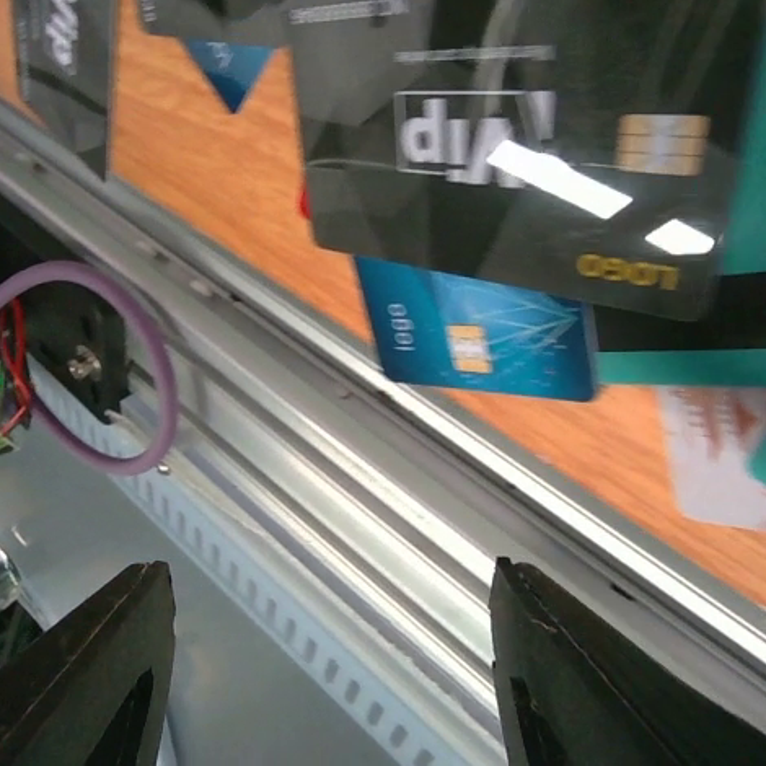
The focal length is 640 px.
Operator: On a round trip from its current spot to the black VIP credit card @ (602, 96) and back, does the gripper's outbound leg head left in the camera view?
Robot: No
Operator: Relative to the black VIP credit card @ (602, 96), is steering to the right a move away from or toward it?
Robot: Toward
